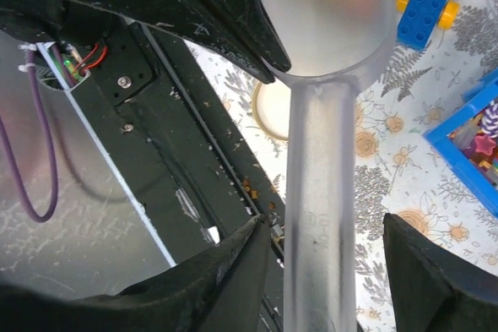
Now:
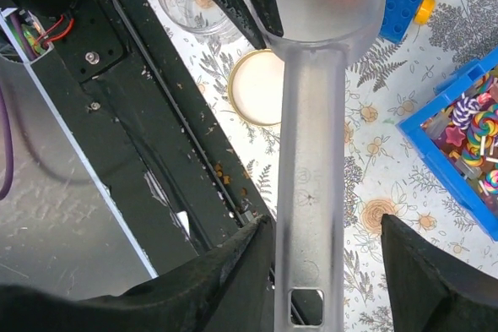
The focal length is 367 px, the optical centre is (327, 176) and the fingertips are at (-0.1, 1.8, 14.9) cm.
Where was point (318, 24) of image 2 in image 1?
[324, 55]
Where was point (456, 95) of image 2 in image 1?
[484, 104]
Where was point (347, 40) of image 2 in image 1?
[354, 71]
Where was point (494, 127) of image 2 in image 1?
out of view
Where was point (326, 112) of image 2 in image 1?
[333, 141]
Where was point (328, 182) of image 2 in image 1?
[336, 204]
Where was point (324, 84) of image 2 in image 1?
[330, 116]
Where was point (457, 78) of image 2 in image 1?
[483, 86]
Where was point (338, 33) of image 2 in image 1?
[344, 64]
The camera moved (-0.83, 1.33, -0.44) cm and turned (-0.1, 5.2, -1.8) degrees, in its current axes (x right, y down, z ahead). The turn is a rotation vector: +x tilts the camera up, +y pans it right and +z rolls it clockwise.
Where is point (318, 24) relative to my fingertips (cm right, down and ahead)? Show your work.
Match in image 1: (324, 55)
Lens distortion: small
Corrected for the turn = (324, 55) rotated by (0.1, -5.2, 1.8) degrees = (294, 53)
Parallax in y = 53 - 24 = 29 px
Pixels from centre = 53 - 176 = -123 px
Depth = (focal length * move down - pixels from centre * move ahead) / parallax = (367 * 1.33 - (-123) * (-0.44)) / 29 = (488.11 - 54.12) / 29 = 433.99 / 29 = 15.0 cm
Right of the camera = (x - centre x) * depth / focal length = (318 - 327) * 15.0 / 367 = -0.4 cm
Down from the camera = (y - centre y) * depth / focal length = (24 - 176) * 15.0 / 367 = -6.2 cm
Offset = (right, down, depth) - fingertips = (-0.4, -6.2, 15.0) - (-0.1, 1.8, 14.9) = (-0.3, -8.0, 0.1) cm
Between the fingers? no
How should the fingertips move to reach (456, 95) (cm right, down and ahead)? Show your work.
Match in image 1: (484, 104)
Lens distortion: small
Corrected for the turn = (484, 104) rotated by (0.1, -5.2, 1.8) degrees = (448, 110)
Parallax in y = 110 - 95 = 15 px
Pixels from centre = 110 - 176 = -66 px
Depth = (focal length * move down - pixels from centre * move ahead) / parallax = (367 * 1.33 - (-66) * (-0.44)) / 15 = (488.11 - 29.04) / 15 = 459.07 / 15 = 30.6 cm
Right of the camera = (x - centre x) * depth / focal length = (456 - 327) * 30.6 / 367 = 10.8 cm
Down from the camera = (y - centre y) * depth / focal length = (95 - 176) * 30.6 / 367 = -6.8 cm
Offset = (right, down, depth) - fingertips = (10.8, -6.8, 30.6) - (-0.1, 1.8, 14.9) = (10.9, -8.6, 15.7) cm
Between the fingers? no
